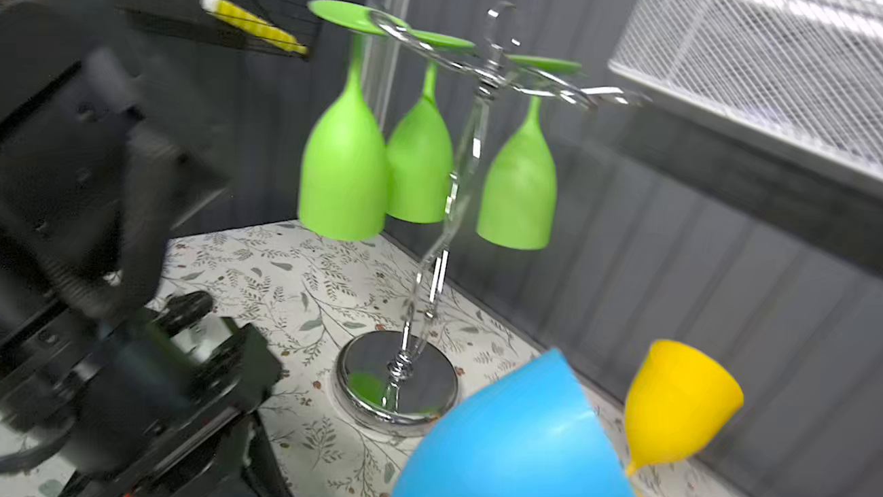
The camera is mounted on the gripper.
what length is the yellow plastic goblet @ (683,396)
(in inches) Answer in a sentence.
A ruler laid along the yellow plastic goblet @ (683,396) would read about 4.4 in.
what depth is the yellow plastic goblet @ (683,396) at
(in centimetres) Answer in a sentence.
The camera is separated from the yellow plastic goblet @ (683,396) by 38.3 cm.
